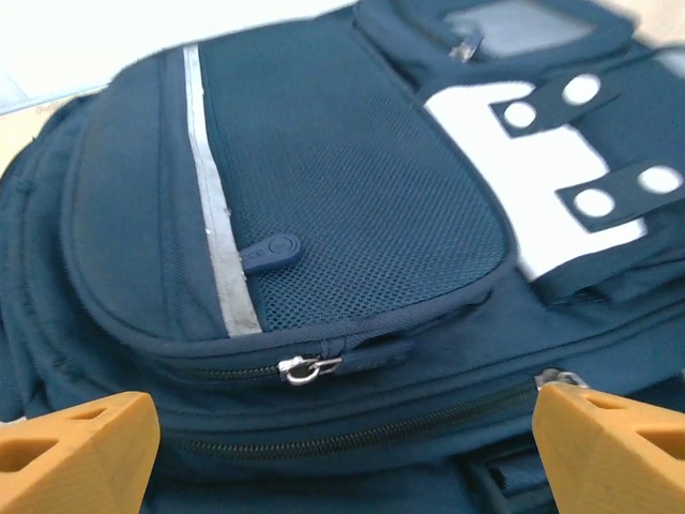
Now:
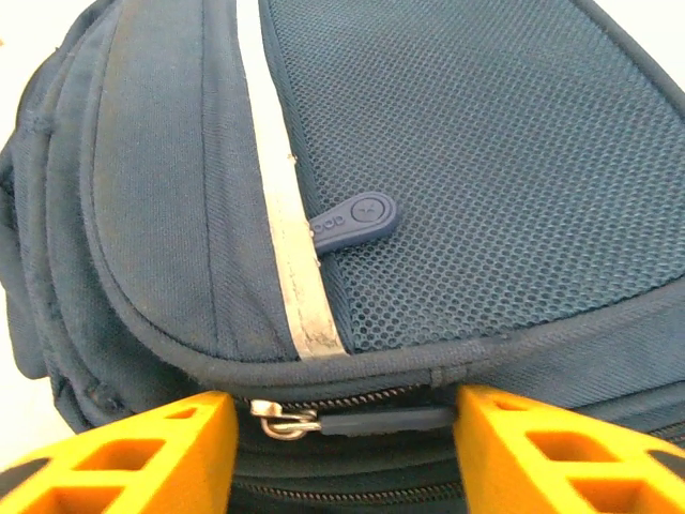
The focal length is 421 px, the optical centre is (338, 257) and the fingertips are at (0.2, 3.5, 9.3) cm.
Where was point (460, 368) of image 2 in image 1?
[339, 340]
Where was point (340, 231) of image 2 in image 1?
[261, 259]
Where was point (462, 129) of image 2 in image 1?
[348, 195]
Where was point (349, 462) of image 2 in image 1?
[268, 419]
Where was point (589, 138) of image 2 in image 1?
[427, 202]
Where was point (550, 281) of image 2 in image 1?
[398, 285]
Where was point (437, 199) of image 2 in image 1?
[329, 239]
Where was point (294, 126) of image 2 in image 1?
[229, 191]
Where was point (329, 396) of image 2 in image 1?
[251, 365]
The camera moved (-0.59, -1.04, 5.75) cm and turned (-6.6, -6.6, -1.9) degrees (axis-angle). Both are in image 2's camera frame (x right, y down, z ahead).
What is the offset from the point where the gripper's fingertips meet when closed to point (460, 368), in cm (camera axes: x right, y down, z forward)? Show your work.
Same point in image 1: (339, 340)
Lens distortion: small
Corrected for the turn = (339, 340) rotated by (6.6, 6.6, 1.9) degrees = (385, 292)
Parallax in y = 292 - 368 = -76 px
Pixels from centre = 292 - 257 = 35 px
Depth = (focal length × move down - pixels from centre × move ahead) / parallax = (421 × (-1.04) - 35 × 5.75) / (-76) = (-437.84 - 201.25) / (-76) = -639.09 / (-76) = 8.4 cm
Right of the camera = (x - centre x) × depth / focal length = (460 - 338) × 8.4 / 421 = 2.4 cm
Down from the camera = (y - centre y) × depth / focal length = (368 - 257) × 8.4 / 421 = 2.2 cm
Offset = (right, down, depth) - fingertips = (2.4, 2.2, 8.4) - (0.2, 3.5, 9.3) = (2.2, -1.3, -0.9) cm
Between the fingers? maybe
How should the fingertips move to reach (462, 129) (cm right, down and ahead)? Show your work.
Same point in image 1: (348, 195)
Lens distortion: small
Corrected for the turn = (348, 195) rotated by (6.6, 6.6, 1.9) degrees = (401, 145)
Parallax in x = 401 - 462 = -61 px
Pixels from centre = 401 - 338 = 63 px
Depth = (focal length × move right - pixels from centre × move ahead) / parallax = (421 × (-0.59) - 63 × 5.75) / (-61) = (-248.39 - 362.25) / (-61) = -610.64 / (-61) = 10.0 cm
Right of the camera = (x - centre x) × depth / focal length = (462 - 338) × 10.0 / 421 = 2.9 cm
Down from the camera = (y - centre y) × depth / focal length = (129 - 257) × 10.0 / 421 = -3.0 cm
Offset = (right, down, depth) - fingertips = (2.9, -3.0, 10.0) - (0.2, 3.5, 9.3) = (2.7, -6.5, 0.7) cm
Between the fingers? no
